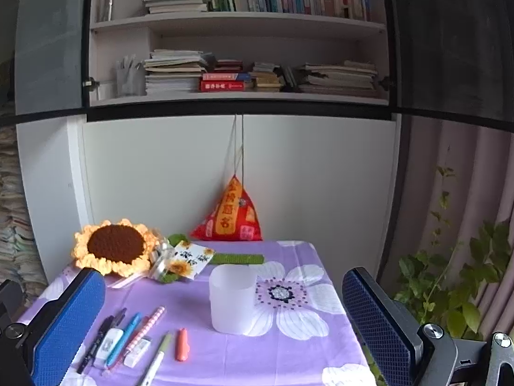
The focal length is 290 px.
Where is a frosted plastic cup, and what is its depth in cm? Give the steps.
Position in the image: (236, 304)
Edges: (209, 297), (254, 301)
Span in pixels = sqrt((254 - 209)^2 + (301 - 297)^2) = 45 px
Actual span: about 6.6 cm
Distance from the camera = focal length * actual span / span in pixels = 290 * 6.6 / 45 = 42.5 cm
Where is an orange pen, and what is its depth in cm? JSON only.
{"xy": [181, 354], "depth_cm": 36.1}
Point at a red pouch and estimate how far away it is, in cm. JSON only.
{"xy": [233, 222], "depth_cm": 76.7}
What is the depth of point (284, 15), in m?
0.778
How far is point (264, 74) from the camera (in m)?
0.916
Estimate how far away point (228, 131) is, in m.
0.848
